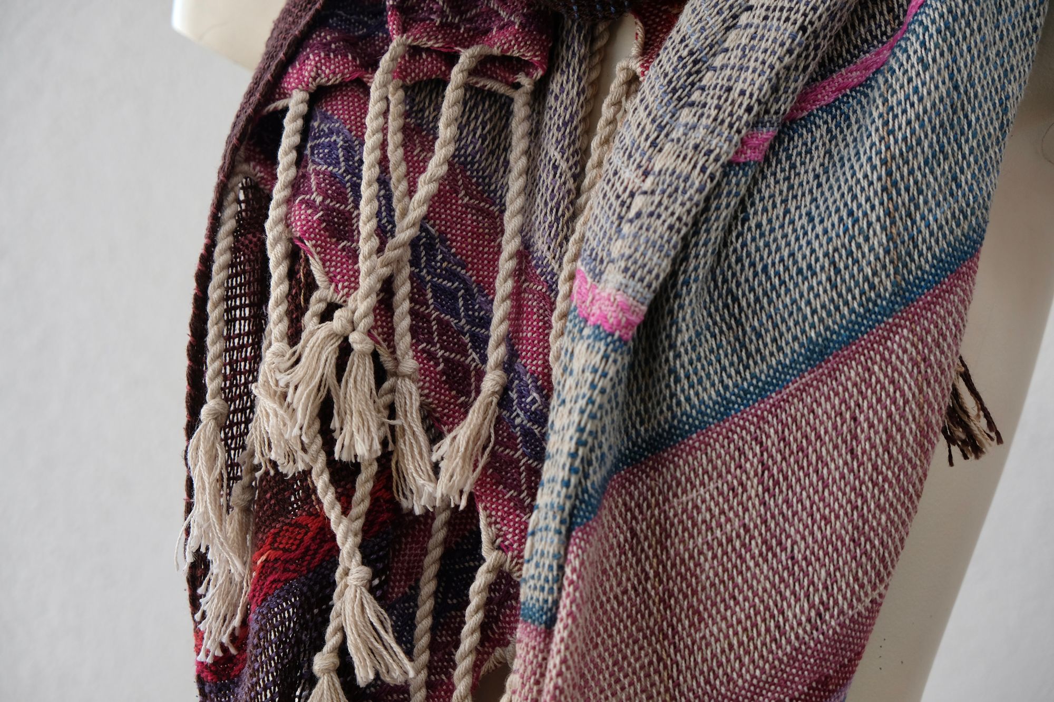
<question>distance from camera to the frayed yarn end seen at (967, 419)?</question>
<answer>Roughly 41.7 cm.</answer>
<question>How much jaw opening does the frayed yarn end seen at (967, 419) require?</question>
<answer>My estimate is 2.1 cm.</answer>
